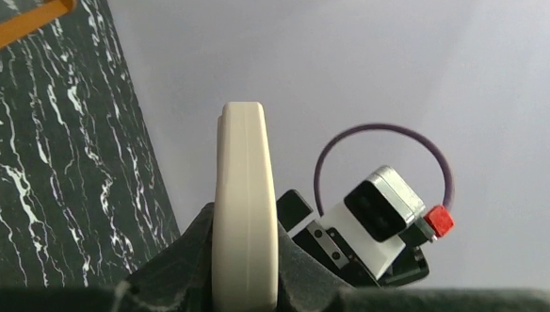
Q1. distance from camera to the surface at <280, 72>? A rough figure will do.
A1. approximately 32 inches

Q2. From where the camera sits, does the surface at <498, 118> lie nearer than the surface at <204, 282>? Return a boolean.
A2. false

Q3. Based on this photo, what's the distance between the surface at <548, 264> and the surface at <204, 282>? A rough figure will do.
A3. approximately 35 inches

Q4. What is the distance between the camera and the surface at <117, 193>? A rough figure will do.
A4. approximately 23 inches

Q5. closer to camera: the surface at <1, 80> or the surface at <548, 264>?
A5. the surface at <1, 80>

